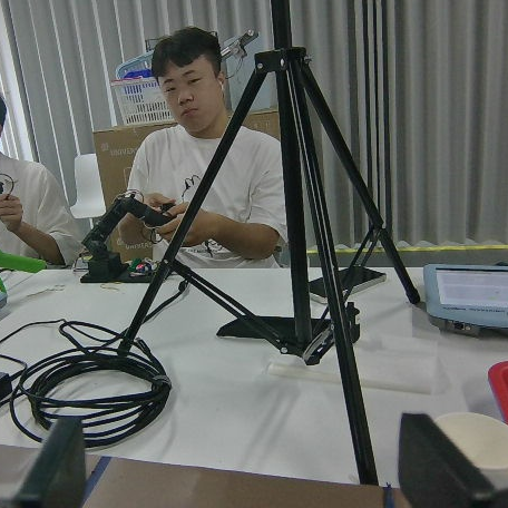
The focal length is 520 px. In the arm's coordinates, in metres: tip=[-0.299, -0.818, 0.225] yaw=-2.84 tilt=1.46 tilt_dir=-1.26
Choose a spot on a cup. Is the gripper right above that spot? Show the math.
Cup: pixel (494, 447)
Spot straight below the gripper: below the picture
Gap right in the picture ≈ 0.208 m
Gap up in the picture ≈ 0.233 m
Picture right, in the arm's axes = (cos(yaw), sin(yaw)) = (cos(-2.84), sin(-2.84)) = (-0.955, -0.297)
Picture up, in the arm's axes = (-sin(yaw), cos(yaw)) = (0.297, -0.955)
Move = gap right × picture right + gap up × picture up = 0.208 × (-0.955, -0.297) + 0.233 × (0.297, -0.955) = (-0.129, -0.284) m
Target = tip + move = (-0.299, -0.818) + (-0.129, -0.284) = (-0.428, -1.102) m
Length of the move = √((-0.129)² + (-0.284)²) = 0.312 m
Lined up (within 0.02 m)? 0.312 ≥ 0.02, so no
